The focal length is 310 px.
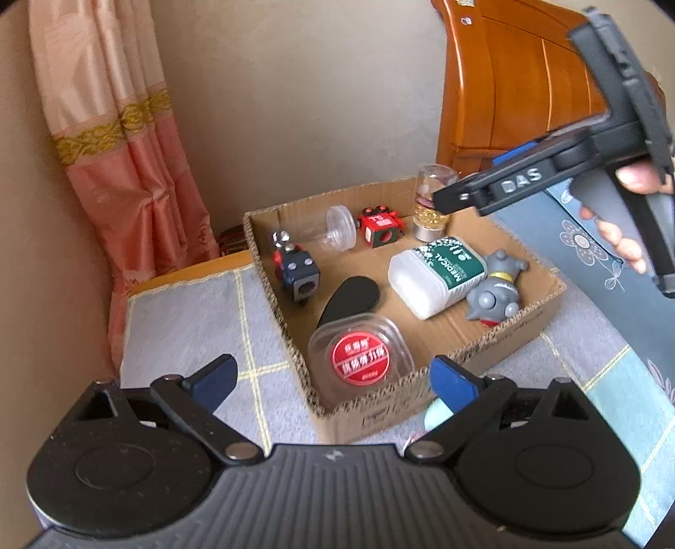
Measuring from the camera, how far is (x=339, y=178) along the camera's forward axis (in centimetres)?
91.9

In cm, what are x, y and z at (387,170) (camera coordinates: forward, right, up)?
(94.1, 16.8, 35.7)

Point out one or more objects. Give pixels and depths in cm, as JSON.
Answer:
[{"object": "grey checked cloth", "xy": [186, 321], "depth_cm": 31.1}]

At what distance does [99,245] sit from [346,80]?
72.8cm

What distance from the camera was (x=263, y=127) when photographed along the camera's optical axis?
2.460 ft

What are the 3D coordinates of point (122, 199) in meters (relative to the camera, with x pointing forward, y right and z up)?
(0.467, -0.388, 0.154)

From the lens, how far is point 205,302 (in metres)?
0.331

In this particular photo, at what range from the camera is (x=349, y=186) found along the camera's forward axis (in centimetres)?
94.6

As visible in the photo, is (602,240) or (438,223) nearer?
(438,223)

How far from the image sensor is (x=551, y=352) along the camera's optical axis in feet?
0.891

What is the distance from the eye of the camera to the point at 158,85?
17.50 inches

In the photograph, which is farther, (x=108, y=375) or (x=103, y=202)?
(x=108, y=375)

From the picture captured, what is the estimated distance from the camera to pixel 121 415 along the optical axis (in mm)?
64

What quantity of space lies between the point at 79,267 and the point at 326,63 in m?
0.745

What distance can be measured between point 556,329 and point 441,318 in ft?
0.493

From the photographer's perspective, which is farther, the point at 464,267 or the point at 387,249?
the point at 387,249

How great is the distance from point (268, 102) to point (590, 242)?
882 millimetres

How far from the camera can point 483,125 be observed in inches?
27.12
